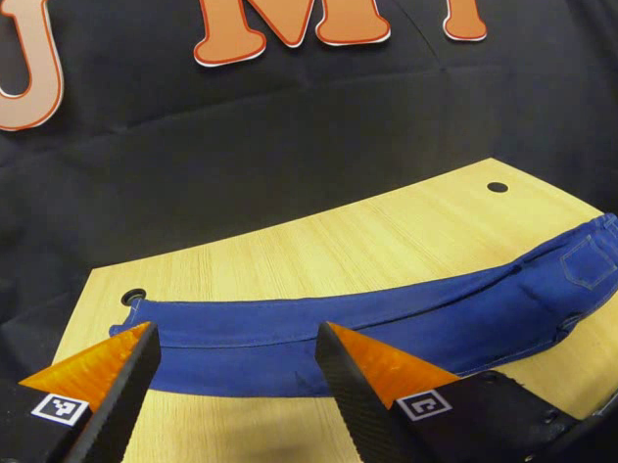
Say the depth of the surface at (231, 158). 563 millimeters
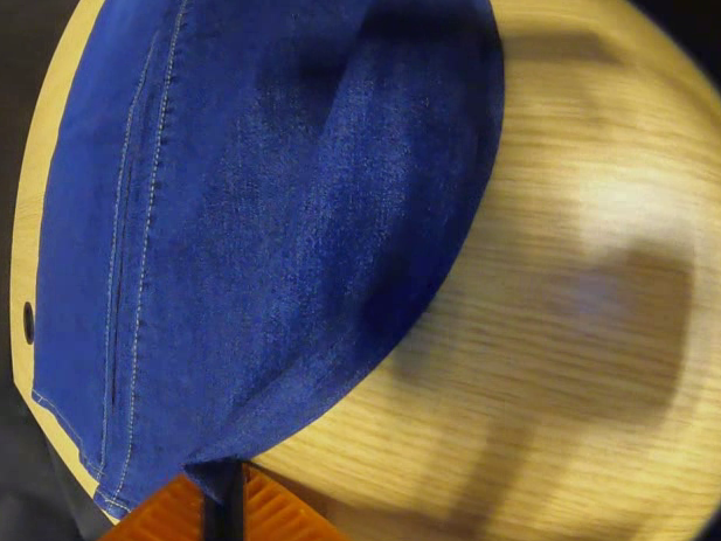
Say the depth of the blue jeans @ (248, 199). 116 millimeters
